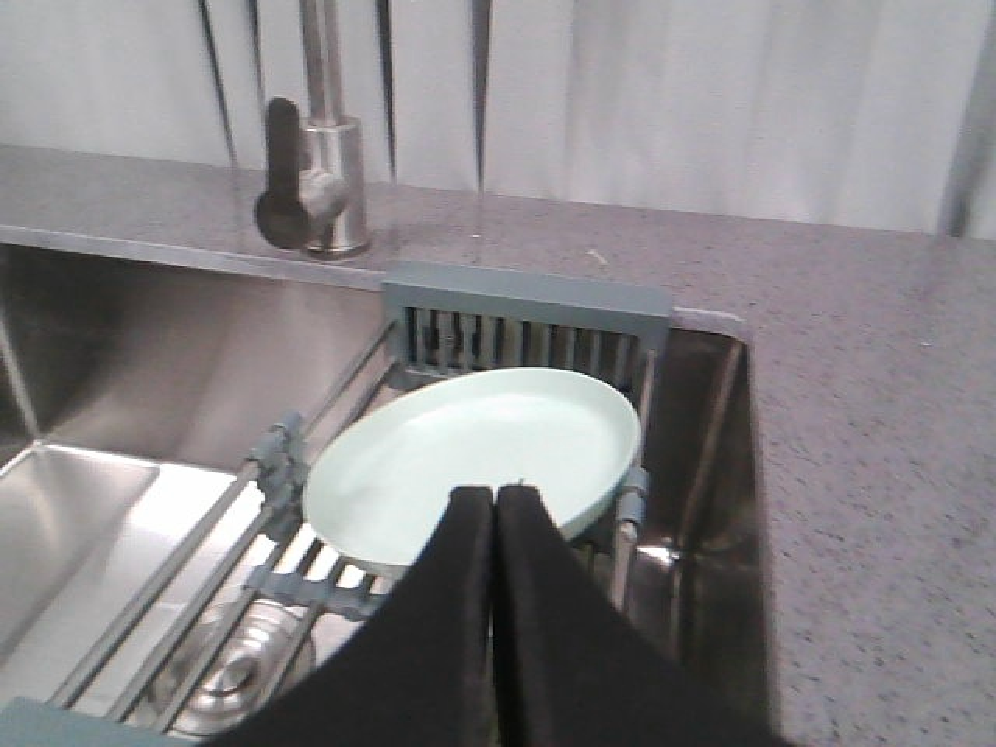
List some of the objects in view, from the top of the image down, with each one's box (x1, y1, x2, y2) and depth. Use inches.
- metal faucet: [255, 0, 369, 258], 19.7 in
- stainless steel sink: [0, 246, 773, 719], 25.2 in
- gray dish rack: [48, 263, 671, 735], 20.9 in
- white oval plate: [303, 367, 641, 577], 17.1 in

